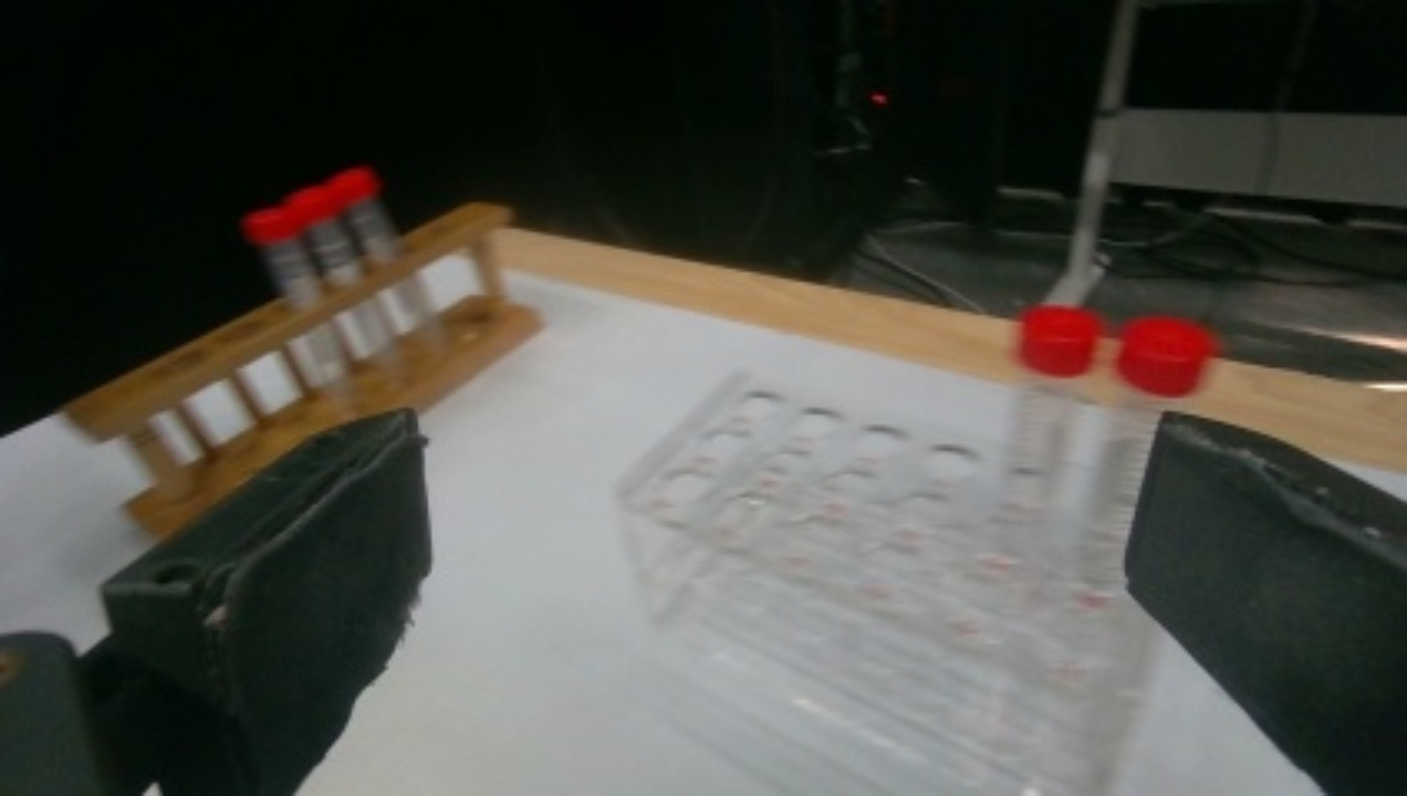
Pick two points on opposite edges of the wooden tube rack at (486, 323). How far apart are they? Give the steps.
Physical size ≈ 21.5 cm
Edges: (139, 459), (498, 279)
Size in pixels = sqrt((498 - 139)^2 + (459 - 279)^2) = 402 px
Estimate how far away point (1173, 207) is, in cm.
183.0
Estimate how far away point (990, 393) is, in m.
0.369
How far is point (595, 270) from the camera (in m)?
0.604
